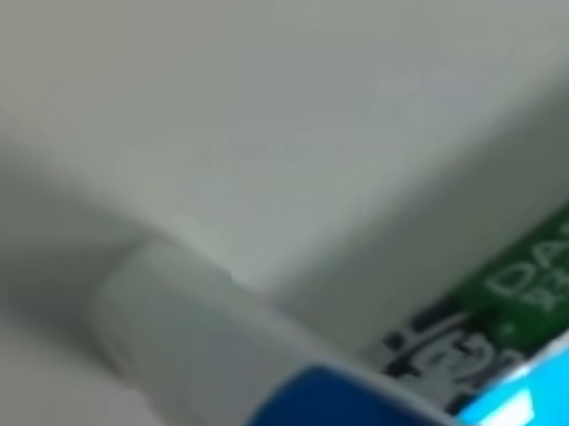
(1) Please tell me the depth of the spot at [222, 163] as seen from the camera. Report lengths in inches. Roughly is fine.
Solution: I'd say 12 in.
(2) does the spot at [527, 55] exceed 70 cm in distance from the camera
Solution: no
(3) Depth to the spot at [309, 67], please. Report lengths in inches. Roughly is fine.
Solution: I'd estimate 12 in.
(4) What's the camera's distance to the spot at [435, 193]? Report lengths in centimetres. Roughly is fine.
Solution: 33 cm, roughly.
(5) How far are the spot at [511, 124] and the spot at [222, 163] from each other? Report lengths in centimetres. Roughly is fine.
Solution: It comes to 8 cm.
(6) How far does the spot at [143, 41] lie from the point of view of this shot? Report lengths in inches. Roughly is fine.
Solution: Estimated at 12 in.
